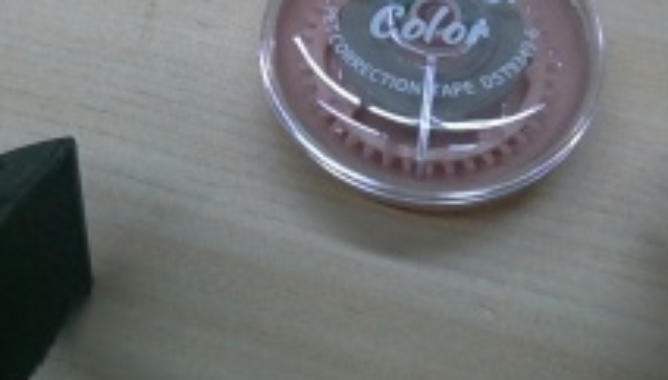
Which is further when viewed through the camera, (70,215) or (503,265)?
(503,265)

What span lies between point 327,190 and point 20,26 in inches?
2.52

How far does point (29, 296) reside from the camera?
7.5 cm

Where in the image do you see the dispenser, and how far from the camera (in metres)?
(431, 20), 0.102 metres

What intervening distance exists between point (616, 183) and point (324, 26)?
0.05 metres

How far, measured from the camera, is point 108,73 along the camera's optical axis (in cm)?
11.7

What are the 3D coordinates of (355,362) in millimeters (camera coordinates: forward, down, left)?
(100, 24, -3)

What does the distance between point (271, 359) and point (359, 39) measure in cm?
4.9

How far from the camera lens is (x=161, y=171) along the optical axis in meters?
0.11

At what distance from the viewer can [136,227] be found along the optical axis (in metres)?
0.11

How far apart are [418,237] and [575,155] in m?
0.03

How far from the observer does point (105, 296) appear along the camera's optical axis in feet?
0.34

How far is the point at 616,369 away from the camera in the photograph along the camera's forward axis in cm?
9.9

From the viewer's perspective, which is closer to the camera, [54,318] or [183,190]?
[54,318]

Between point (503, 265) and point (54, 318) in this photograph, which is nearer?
point (54, 318)

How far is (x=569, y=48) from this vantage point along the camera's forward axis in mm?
103

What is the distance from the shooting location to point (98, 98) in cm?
11.5

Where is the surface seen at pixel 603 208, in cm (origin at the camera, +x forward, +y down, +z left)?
(10.8, 0.3, -4.3)
